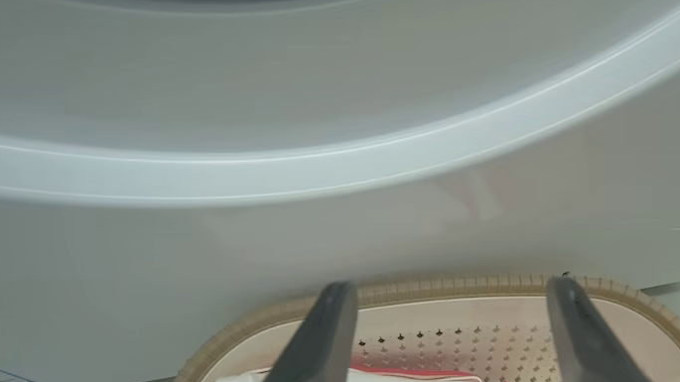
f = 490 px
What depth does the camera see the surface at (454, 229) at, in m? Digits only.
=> 0.237
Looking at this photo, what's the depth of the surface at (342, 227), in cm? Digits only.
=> 22.7
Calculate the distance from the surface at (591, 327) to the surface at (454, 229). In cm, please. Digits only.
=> 16.3
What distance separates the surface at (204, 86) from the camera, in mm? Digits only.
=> 180
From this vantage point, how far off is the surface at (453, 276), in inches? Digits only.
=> 10.6
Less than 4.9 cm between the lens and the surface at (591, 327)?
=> no
